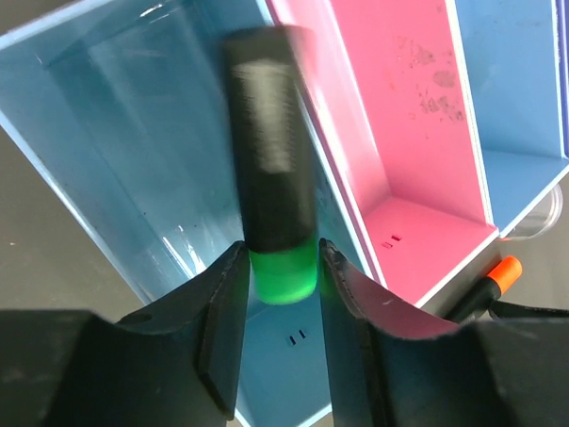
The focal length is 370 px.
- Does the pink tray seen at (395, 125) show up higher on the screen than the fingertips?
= yes
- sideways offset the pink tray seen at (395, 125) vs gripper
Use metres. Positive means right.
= 0.06
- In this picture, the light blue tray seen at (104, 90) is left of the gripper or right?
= left
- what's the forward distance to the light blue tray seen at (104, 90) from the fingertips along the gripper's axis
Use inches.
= 2
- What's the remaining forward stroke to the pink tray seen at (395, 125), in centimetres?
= 9
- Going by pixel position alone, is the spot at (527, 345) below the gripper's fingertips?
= yes
